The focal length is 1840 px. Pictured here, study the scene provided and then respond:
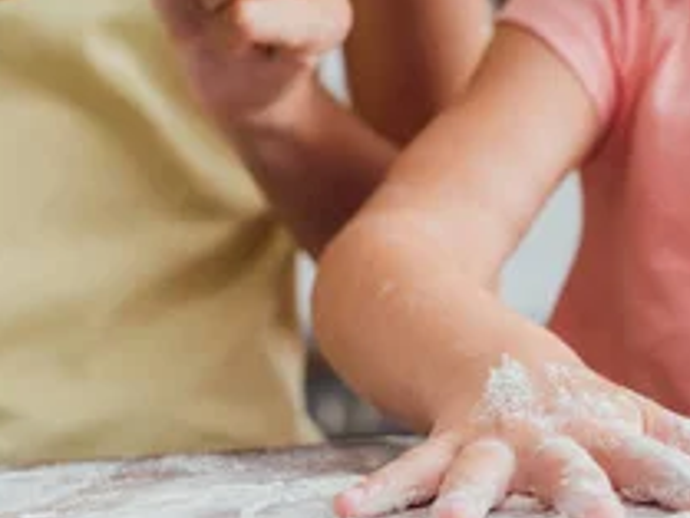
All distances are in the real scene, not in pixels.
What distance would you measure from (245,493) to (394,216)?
211 mm

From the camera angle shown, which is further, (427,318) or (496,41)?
(496,41)

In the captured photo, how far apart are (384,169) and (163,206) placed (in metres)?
0.12

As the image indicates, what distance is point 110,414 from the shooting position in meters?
0.95

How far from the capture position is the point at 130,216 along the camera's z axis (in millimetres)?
977

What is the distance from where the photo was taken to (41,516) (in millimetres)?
602

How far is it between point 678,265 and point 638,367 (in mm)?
59

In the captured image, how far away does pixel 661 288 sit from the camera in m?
0.95

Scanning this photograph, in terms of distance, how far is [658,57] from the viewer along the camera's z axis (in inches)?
37.1

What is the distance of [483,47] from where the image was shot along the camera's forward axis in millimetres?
1015

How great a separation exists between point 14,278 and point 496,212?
263 mm

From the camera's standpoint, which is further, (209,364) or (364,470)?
(209,364)

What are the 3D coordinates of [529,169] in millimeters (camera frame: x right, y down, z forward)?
(87, -42, 866)

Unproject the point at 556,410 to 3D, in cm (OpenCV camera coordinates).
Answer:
(7, 5, 63)

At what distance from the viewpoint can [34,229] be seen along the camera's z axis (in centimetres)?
97

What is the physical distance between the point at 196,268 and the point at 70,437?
0.37 ft

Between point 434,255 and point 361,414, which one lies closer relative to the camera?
point 434,255

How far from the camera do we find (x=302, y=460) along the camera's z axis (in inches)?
27.8

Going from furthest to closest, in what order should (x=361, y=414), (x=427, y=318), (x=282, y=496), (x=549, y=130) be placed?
1. (x=361, y=414)
2. (x=549, y=130)
3. (x=427, y=318)
4. (x=282, y=496)

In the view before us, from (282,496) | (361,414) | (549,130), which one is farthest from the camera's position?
(361,414)

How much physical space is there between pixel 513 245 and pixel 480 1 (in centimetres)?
26

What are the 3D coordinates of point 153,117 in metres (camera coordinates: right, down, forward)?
(-0.10, -0.07, 0.97)

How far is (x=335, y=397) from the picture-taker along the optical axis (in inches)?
88.4
